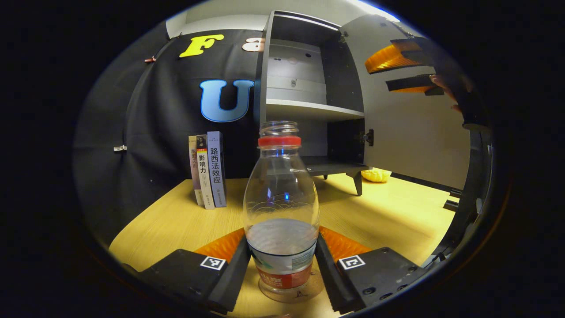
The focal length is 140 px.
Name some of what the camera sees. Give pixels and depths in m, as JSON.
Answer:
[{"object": "open cabinet", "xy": [309, 106], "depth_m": 0.346}, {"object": "table", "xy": [176, 221], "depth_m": 0.283}, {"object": "books", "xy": [205, 172], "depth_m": 0.355}, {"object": "bottle", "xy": [281, 207], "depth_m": 0.093}]

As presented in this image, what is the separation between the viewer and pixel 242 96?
0.683m

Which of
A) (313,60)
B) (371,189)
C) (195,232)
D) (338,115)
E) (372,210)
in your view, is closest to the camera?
(195,232)

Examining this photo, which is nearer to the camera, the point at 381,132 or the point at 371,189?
the point at 381,132

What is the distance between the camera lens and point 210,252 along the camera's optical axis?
0.080 m

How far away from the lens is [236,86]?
66.2 cm

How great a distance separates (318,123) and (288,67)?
381 millimetres

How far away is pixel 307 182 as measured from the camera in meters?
0.103

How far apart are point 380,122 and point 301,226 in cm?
44.8

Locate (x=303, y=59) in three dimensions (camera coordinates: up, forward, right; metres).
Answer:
(0.645, 0.590, 0.116)

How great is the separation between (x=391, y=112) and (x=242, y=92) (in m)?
0.718

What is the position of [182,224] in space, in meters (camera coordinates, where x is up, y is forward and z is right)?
(-0.195, 0.275, -0.269)

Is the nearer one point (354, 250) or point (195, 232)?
point (354, 250)

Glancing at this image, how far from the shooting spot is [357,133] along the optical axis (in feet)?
1.528

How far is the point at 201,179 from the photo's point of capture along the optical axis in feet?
1.169

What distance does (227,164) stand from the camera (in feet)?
2.350

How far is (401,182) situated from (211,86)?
1.212 metres

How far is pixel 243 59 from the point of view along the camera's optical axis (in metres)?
0.645
